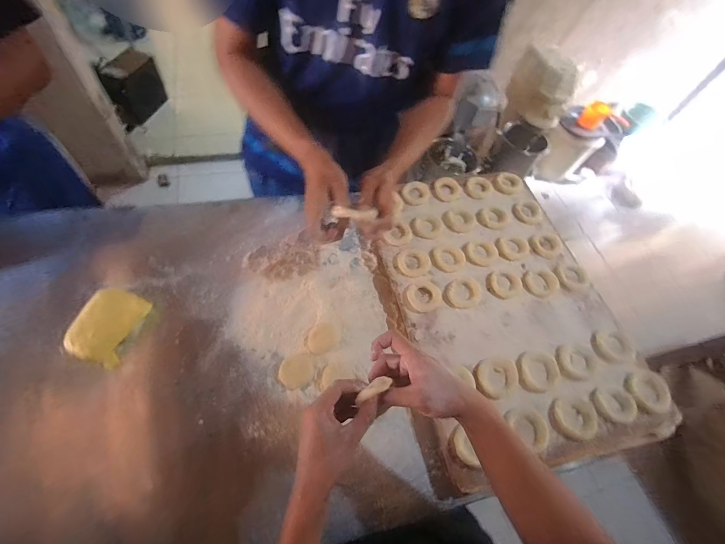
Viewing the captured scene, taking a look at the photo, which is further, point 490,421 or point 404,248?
point 404,248

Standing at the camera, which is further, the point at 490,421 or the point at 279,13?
the point at 279,13

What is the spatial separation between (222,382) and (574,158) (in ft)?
8.647

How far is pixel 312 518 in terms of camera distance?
1.130ft

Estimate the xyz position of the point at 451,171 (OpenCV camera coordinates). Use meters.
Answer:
(0.502, -0.569, 1.868)

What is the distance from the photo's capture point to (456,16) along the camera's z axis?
0.577 meters

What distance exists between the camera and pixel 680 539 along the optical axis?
1.216 m

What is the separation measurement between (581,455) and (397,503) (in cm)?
29.4

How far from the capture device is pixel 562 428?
0.524 metres

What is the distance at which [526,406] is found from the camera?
0.534m

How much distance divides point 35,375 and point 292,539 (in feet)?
1.581

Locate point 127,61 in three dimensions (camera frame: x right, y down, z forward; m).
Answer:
(-1.299, -1.162, 1.821)

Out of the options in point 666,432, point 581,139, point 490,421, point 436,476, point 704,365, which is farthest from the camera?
point 581,139

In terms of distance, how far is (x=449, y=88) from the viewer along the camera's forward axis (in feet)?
2.164

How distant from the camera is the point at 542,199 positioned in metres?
2.297

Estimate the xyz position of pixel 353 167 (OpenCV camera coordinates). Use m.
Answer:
(-0.020, -0.235, 0.741)

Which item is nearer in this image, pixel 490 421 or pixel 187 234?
pixel 490 421

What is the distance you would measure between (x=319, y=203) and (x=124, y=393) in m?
0.429

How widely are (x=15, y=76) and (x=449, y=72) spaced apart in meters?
0.735

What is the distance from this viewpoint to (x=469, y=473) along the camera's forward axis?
0.481 meters

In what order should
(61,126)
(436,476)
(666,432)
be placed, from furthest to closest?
(61,126)
(666,432)
(436,476)

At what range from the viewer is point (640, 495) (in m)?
1.305

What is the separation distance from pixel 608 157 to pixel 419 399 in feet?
8.677
